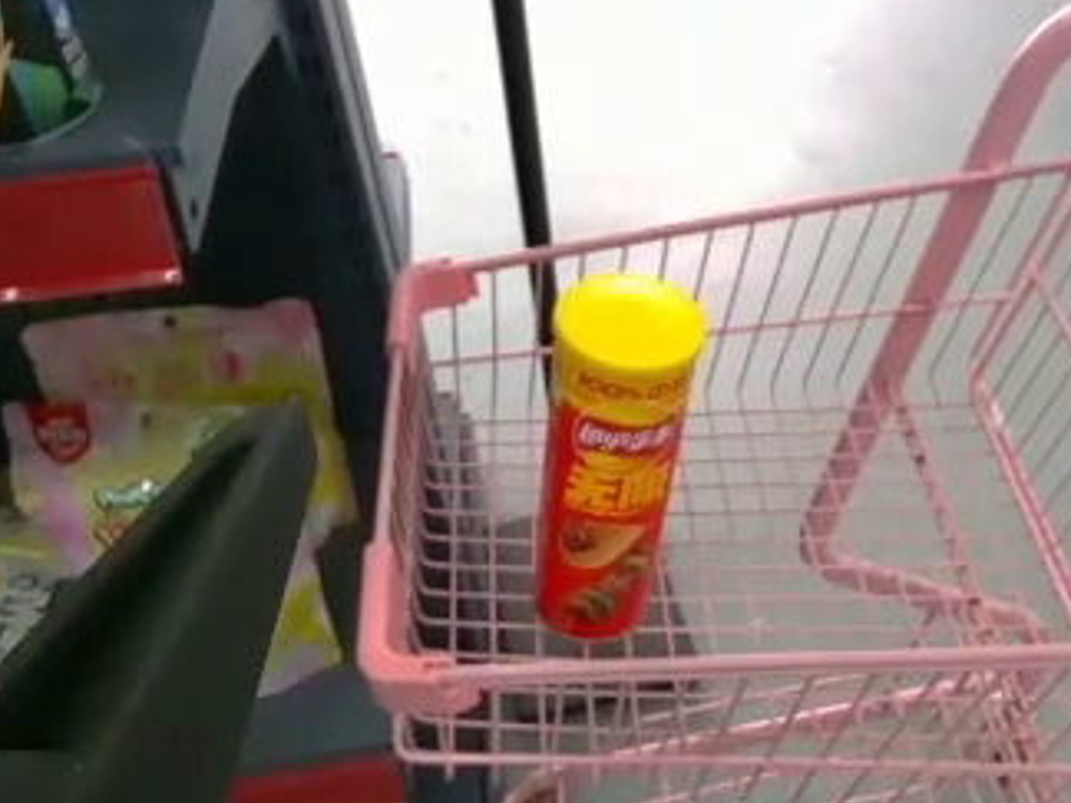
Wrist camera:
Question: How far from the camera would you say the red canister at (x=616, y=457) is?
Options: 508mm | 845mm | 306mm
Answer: 508mm

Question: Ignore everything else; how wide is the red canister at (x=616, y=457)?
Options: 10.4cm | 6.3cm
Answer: 6.3cm

